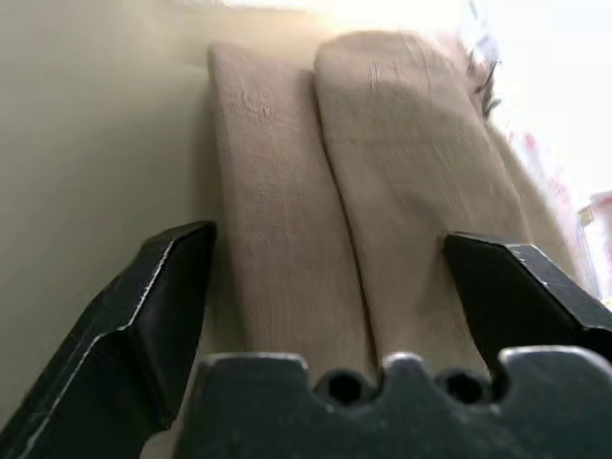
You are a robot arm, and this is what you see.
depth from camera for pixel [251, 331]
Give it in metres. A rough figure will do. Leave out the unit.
0.08

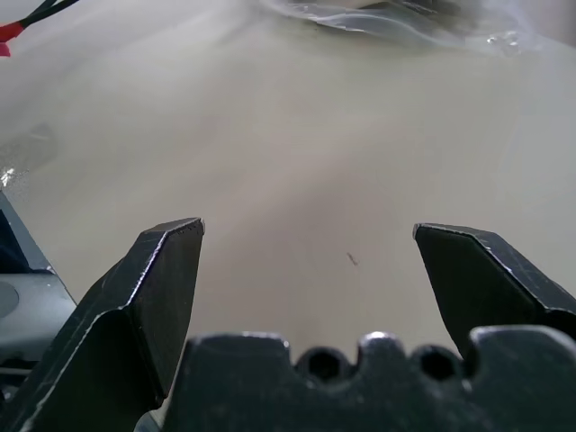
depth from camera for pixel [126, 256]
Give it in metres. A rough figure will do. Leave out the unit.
0.07

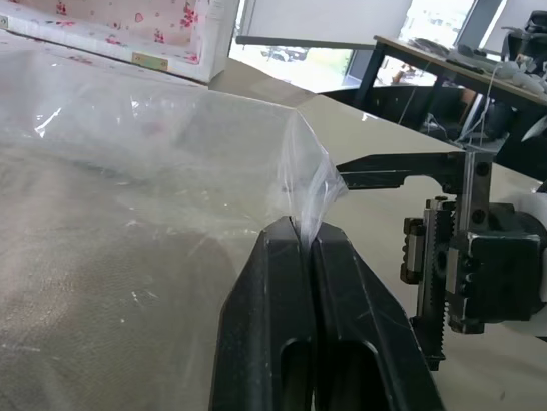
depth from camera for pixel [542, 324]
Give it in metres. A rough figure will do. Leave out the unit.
0.14

